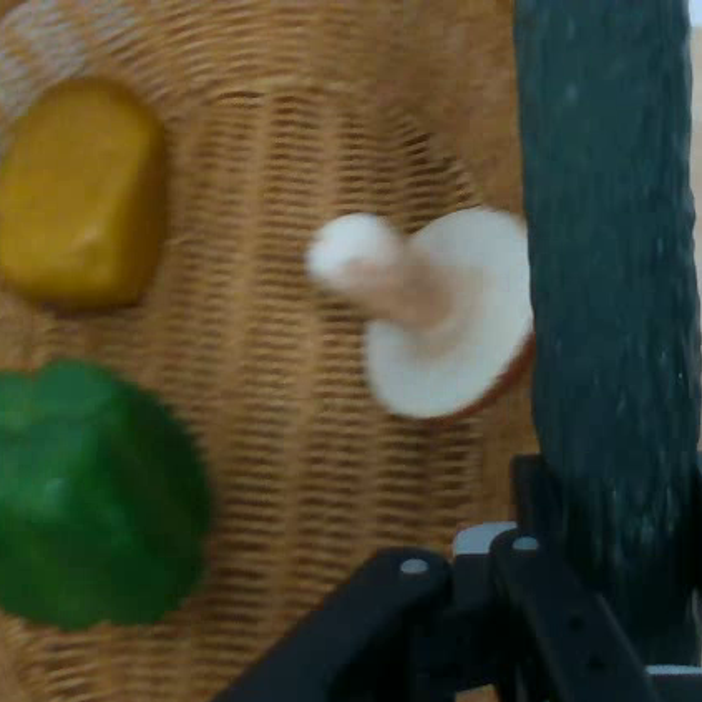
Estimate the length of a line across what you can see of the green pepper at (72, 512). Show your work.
Actual size: about 8.3 cm
Endpoints: (59, 360), (83, 626)
Size in pixels = sqrt((83 - 59)^2 + (626 - 360)^2) = 267 px
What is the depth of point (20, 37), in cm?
36.8
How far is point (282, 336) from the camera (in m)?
0.375
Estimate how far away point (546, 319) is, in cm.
17.6
